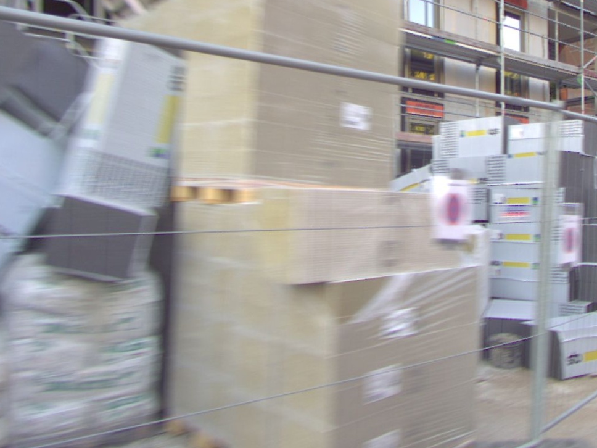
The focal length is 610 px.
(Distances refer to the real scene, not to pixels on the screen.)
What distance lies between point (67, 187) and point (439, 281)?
3.25m

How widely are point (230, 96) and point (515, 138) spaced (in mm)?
4919

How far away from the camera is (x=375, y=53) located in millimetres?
3999

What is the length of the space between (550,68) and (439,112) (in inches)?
133

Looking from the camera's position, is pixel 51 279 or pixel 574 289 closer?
pixel 51 279

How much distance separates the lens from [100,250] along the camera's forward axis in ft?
11.9

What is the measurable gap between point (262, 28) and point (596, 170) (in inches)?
211

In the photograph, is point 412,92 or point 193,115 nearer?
point 193,115

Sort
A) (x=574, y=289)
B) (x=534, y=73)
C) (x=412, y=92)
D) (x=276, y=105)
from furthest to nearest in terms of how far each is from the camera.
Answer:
1. (x=534, y=73)
2. (x=412, y=92)
3. (x=574, y=289)
4. (x=276, y=105)

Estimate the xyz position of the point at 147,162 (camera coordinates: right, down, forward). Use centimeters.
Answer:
(-95, -38, 405)

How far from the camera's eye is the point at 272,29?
3.45 meters

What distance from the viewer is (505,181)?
7019 mm

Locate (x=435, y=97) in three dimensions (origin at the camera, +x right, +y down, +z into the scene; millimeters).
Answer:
(2981, -2649, 12938)

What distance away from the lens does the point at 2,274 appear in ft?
13.6

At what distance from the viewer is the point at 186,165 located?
414cm

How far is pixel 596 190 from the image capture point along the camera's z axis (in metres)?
6.68

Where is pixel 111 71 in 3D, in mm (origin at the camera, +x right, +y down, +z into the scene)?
(-1136, -905, 3923)

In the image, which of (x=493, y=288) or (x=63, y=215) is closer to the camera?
(x=63, y=215)

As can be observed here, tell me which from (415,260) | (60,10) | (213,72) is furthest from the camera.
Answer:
(415,260)

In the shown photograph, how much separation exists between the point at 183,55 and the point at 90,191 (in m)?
1.00

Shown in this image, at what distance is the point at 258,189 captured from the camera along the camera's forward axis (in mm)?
3459

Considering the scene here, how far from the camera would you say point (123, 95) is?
12.7ft

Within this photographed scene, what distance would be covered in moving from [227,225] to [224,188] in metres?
1.67
